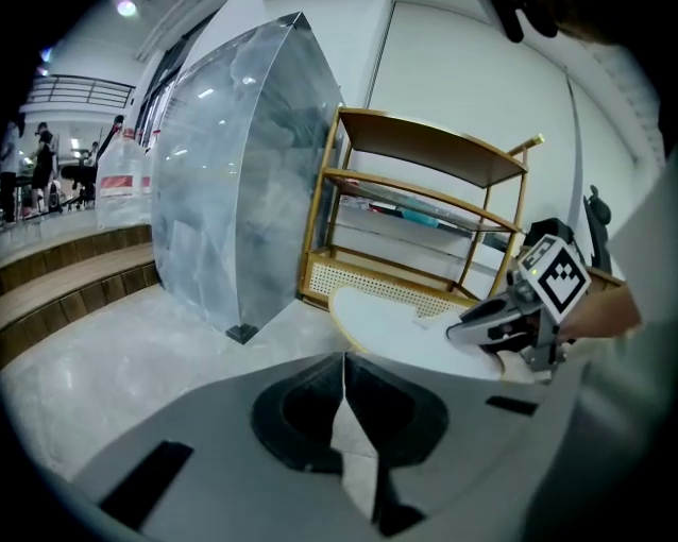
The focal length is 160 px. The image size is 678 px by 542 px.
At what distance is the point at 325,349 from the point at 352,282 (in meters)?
0.216

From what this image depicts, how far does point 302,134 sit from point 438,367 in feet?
1.820

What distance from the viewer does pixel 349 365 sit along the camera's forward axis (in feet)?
0.315

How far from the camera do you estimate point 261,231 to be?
32.7 cm

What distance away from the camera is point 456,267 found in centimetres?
67.5

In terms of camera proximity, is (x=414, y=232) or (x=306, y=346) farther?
(x=414, y=232)

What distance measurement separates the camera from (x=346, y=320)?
24.2 cm

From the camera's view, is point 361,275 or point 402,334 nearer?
point 402,334

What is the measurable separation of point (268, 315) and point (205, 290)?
18.5cm

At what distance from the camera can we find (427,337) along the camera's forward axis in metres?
0.198

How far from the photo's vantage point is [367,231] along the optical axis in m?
0.731

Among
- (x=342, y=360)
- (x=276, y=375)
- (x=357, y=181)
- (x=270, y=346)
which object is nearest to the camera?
(x=276, y=375)

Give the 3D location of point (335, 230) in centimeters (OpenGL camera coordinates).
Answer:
(-1.8, 20.2, -77.4)

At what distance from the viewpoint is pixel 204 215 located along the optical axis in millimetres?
269

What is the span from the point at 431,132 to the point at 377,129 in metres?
0.180

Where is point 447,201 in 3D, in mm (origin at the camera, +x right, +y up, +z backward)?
(303, 194, -375)

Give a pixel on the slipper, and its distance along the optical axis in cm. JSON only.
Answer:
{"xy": [408, 328], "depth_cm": 21.3}

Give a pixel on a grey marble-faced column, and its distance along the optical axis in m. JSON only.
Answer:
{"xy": [244, 190], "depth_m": 0.247}

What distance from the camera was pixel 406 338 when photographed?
202 mm
